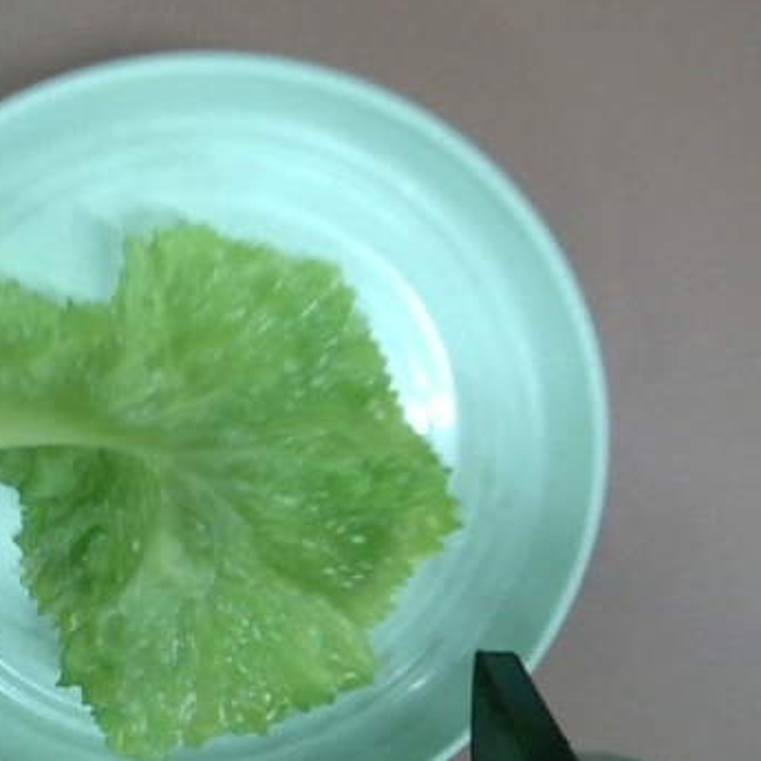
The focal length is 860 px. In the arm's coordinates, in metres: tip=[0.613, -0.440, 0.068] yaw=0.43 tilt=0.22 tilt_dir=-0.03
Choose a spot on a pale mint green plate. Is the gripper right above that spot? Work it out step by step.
Pale mint green plate: pixel (290, 155)
Going straight down, the gripper lands at: (195, 599)
Error right in the image ≈ 0.027 m
Error up in the image ≈ 0.105 m
Image right, in the arm's axes = (cos(yaw), sin(yaw)) = (cos(0.43), sin(0.43)) = (0.909, 0.417)
Image up, in the arm's axes = (-sin(yaw), cos(yaw)) = (-0.417, 0.909)
Move = error right × image right + error up × image up = 0.027 × (0.909, 0.417) + 0.105 × (-0.417, 0.909) = (-0.019, 0.107) m
New position = tip + move = (0.613, -0.440) + (-0.019, 0.107) = (0.594, -0.333) m
Length of the move = √((-0.019)² + 0.107²) = 0.109 m
Lined up (within 0.02 m)? 0.109 ≥ 0.02, so no
